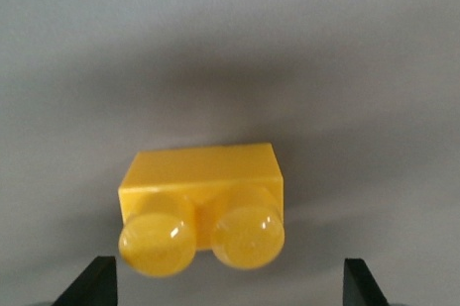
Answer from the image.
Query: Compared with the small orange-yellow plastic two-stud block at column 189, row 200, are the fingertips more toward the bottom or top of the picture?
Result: Bottom.
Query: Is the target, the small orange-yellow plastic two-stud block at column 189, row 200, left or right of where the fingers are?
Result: Left.
